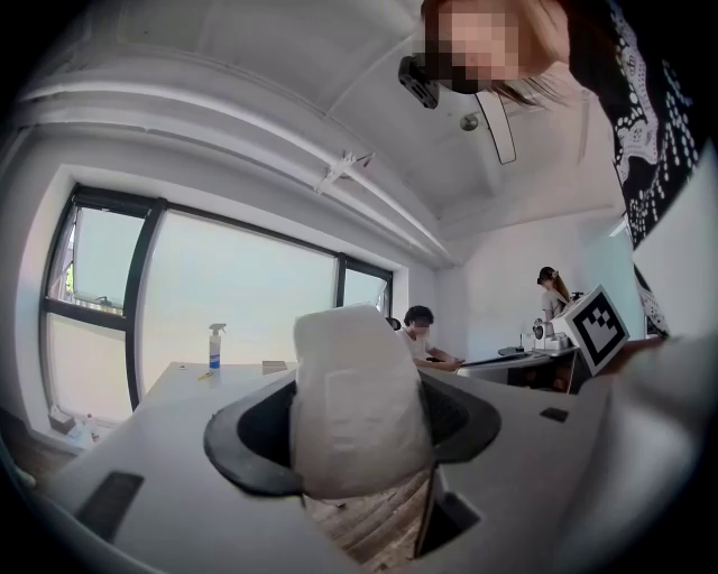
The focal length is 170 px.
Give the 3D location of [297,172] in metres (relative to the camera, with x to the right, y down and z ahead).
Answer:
(-0.384, -0.748, 0.946)

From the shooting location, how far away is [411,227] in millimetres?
1710

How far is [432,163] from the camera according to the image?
2021 mm

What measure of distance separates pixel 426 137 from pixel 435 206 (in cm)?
154.2

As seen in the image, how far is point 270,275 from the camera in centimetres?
135.6

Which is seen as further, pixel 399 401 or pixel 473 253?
pixel 473 253

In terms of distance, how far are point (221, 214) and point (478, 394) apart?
1587mm

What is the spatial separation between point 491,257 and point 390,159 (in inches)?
84.04

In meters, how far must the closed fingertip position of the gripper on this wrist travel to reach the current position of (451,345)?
2.988

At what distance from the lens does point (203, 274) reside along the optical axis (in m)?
0.990

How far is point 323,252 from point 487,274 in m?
2.455

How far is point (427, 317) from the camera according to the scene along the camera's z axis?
141.9 cm

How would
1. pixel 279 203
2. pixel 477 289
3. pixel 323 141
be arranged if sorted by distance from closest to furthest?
pixel 323 141, pixel 279 203, pixel 477 289

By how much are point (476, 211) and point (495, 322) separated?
1.910 m

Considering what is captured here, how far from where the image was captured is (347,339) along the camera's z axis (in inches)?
3.82

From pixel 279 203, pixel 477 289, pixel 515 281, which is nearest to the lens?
pixel 279 203

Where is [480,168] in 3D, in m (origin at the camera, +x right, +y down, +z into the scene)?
(1.860, -1.783, 1.904)

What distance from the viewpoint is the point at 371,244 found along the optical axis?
1759 mm

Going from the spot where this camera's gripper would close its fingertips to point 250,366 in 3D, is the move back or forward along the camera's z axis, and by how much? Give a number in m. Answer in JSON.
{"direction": "forward", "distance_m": 0.742}

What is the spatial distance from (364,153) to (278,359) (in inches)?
95.07

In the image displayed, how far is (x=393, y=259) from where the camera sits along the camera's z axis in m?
1.999

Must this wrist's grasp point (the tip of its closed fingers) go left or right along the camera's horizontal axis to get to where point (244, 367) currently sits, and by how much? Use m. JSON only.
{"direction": "left", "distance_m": 0.652}

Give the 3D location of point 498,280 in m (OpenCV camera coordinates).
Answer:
(2.147, -0.092, 2.133)

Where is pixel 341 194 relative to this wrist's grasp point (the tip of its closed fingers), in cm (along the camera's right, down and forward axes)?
(-12.3, -74.4, 106.0)

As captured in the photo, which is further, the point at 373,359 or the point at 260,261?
the point at 260,261

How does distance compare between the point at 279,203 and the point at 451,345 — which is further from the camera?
the point at 451,345

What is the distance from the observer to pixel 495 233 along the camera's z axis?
2.228m
